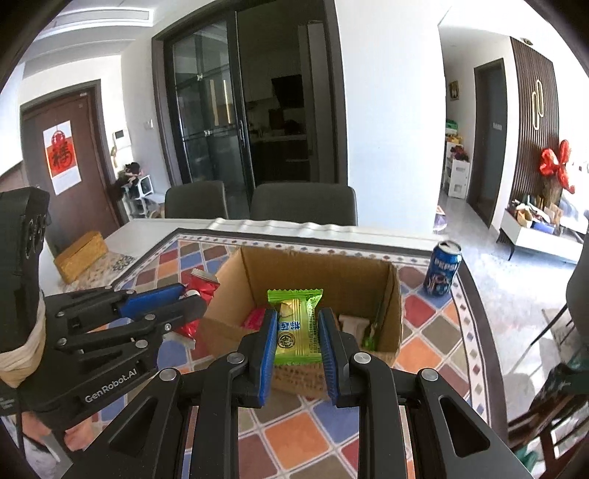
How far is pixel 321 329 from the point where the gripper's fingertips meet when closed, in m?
0.029

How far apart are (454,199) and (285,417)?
3581 mm

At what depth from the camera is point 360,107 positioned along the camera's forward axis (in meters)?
1.057

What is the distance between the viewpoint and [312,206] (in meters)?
0.737

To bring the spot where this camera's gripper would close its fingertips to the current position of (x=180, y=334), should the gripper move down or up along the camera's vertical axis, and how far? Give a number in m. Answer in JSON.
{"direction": "down", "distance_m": 0.027}

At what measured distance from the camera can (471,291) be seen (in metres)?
0.395

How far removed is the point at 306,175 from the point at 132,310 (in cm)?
308.7

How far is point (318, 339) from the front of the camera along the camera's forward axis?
4.16 inches

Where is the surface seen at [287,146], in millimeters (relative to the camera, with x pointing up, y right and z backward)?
(1432, -141, -2806)

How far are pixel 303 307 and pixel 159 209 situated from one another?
2.125 meters

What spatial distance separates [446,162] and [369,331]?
3.662 metres

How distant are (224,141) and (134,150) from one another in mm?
1100

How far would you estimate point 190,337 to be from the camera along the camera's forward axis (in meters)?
0.151

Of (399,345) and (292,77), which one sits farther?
(292,77)

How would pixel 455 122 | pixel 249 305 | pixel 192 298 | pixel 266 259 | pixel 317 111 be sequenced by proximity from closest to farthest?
pixel 192 298 < pixel 266 259 < pixel 249 305 < pixel 317 111 < pixel 455 122

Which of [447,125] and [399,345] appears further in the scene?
[447,125]

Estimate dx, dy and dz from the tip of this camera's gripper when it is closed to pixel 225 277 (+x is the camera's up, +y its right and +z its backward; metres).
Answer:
(0.003, -0.103, -0.182)

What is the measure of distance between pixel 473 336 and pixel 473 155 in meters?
3.301

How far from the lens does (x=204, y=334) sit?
0.246 m

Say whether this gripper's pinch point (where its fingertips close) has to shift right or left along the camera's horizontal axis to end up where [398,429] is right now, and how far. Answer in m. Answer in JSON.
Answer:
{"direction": "right", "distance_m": 0.026}

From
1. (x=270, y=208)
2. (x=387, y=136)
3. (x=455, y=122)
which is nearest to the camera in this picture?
(x=270, y=208)

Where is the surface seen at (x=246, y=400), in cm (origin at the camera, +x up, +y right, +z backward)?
(-4.9, -1.7, -6.3)

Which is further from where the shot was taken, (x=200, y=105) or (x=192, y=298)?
(x=200, y=105)

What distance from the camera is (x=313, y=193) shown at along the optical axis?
2.398 ft

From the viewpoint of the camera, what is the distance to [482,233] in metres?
1.934

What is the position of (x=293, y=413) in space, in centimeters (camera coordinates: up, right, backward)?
(-22.1, -0.5, -25.8)

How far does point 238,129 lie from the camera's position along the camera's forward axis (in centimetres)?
143.6
